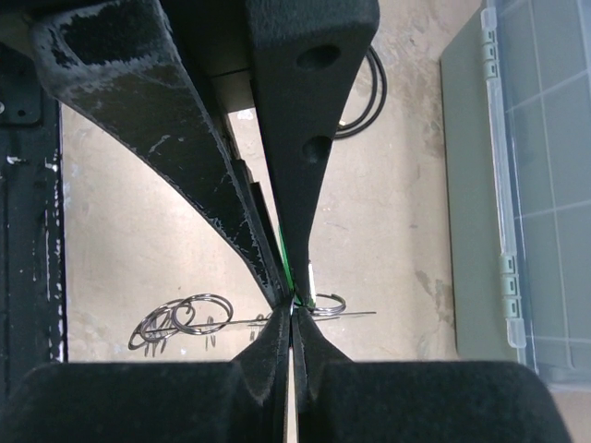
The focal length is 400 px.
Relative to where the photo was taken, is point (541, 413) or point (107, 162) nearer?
point (541, 413)

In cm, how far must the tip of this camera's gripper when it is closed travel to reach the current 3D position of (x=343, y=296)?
29.7

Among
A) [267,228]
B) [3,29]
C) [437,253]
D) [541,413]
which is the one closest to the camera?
[541,413]

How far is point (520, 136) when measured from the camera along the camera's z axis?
1.266ft

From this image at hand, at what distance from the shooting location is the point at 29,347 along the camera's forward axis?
0.336 m

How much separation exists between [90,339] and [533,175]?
1.412 ft

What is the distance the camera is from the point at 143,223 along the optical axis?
387 mm

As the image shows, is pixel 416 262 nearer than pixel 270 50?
No

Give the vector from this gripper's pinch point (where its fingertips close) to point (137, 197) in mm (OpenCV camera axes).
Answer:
(-153, -51, 242)

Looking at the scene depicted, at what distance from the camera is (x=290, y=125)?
89 mm

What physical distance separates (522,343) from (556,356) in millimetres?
27

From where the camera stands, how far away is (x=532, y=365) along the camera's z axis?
1.156 ft

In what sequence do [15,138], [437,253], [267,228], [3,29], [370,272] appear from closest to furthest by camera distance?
[3,29], [267,228], [15,138], [370,272], [437,253]

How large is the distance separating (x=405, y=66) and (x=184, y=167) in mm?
497

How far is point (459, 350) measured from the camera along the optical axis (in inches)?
17.64

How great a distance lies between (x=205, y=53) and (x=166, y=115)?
0.022 meters

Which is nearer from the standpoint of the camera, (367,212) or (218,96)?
(218,96)

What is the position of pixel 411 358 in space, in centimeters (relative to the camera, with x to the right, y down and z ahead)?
(13.0, 15.3, 44.4)

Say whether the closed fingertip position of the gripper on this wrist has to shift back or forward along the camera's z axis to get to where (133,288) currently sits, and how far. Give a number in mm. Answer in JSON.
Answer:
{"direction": "forward", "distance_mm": 226}

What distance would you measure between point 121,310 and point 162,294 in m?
0.039

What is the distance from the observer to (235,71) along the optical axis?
10.4cm

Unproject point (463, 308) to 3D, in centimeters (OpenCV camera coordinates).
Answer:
(19.0, 9.9, 45.0)

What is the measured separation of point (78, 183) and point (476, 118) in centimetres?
41.8

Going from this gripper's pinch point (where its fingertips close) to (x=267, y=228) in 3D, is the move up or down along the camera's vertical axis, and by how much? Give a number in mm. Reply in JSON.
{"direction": "up", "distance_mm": 26}

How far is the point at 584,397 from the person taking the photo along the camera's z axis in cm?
50.9

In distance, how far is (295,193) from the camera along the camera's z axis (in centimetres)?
11.1

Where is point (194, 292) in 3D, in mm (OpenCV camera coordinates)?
(-98, 69, 389)
